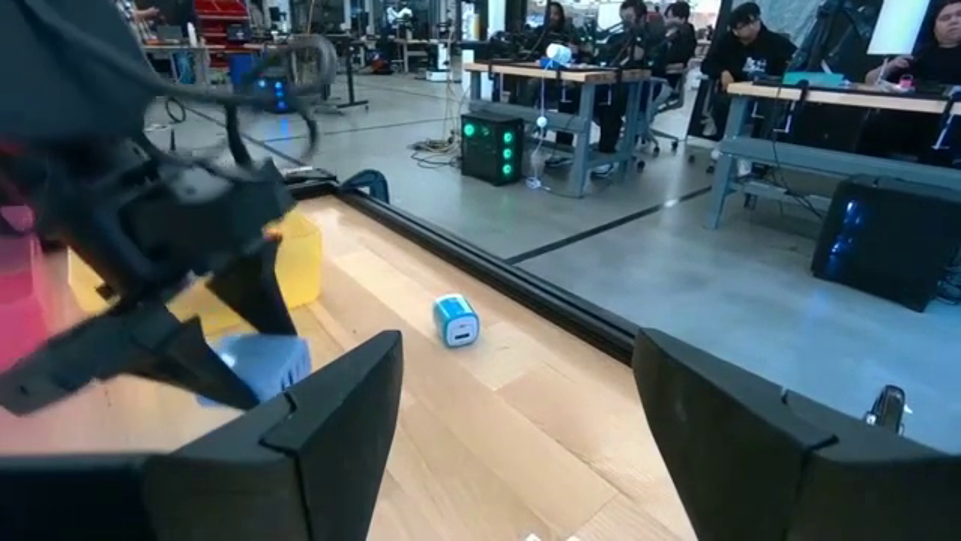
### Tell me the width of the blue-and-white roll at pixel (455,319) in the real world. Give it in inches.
1.4 in.

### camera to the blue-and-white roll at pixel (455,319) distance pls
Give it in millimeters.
381 mm.

